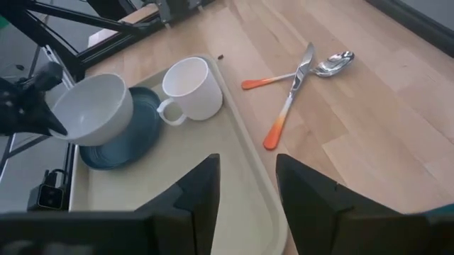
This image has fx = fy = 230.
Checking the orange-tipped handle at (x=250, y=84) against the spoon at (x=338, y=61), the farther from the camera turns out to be the orange-tipped handle.
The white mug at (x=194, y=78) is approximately 10.8 cm in width.
